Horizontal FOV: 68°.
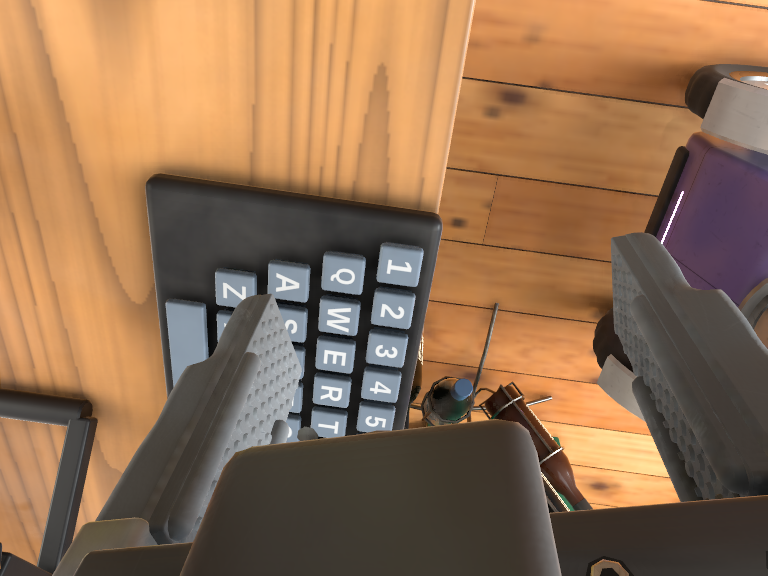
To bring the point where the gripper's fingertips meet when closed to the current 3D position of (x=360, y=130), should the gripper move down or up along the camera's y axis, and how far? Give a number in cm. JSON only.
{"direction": "up", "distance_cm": 7.0}

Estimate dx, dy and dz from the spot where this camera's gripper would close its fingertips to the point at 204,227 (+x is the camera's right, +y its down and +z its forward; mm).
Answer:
(-93, -32, 90)

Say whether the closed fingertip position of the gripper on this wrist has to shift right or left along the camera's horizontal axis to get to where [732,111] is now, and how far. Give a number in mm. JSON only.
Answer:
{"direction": "right", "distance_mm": 435}

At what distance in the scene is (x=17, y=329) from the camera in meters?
0.302

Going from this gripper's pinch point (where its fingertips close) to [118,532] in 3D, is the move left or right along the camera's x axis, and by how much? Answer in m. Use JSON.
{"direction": "left", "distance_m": 0.059}

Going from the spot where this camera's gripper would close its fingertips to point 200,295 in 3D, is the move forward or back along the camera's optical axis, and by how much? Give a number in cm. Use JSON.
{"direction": "forward", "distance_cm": 10.9}

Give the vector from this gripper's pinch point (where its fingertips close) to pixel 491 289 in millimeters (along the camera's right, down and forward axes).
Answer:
(212, -3, 1061)

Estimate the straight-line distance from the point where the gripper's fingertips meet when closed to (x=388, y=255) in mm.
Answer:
85

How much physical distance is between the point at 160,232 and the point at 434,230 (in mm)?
119

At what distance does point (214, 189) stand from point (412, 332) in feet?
0.356

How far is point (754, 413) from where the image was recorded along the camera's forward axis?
0.086 meters

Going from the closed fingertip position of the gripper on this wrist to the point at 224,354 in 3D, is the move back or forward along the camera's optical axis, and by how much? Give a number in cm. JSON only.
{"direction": "back", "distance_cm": 2.2}

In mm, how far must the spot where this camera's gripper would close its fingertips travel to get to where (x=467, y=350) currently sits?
1171

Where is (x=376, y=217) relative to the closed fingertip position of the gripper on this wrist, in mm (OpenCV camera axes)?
(-19, -35, 82)

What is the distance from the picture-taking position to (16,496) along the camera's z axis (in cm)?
37.7

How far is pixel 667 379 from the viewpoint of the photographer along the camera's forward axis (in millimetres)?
101

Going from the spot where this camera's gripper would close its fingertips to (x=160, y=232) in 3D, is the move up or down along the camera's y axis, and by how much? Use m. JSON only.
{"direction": "up", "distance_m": 0.030}

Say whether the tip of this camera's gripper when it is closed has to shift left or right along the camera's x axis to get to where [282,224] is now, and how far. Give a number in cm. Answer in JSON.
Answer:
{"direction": "left", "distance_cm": 5.9}

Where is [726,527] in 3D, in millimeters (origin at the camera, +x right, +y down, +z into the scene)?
(37, 26, 63)

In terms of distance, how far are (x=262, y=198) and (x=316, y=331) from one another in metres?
0.069
